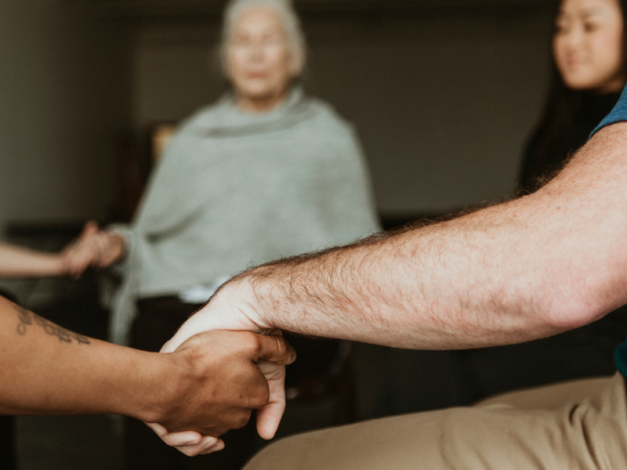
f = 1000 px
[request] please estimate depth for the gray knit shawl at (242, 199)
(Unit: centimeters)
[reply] approximately 218.1 centimeters
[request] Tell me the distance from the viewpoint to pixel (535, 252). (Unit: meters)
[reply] approximately 1.098 meters
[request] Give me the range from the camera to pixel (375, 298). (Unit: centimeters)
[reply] approximately 117.2 centimeters
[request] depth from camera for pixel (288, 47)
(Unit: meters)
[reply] approximately 2.217 meters
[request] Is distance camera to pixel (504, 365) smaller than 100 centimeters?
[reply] nope
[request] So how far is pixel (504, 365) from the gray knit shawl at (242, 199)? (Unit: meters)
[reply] approximately 0.673 meters
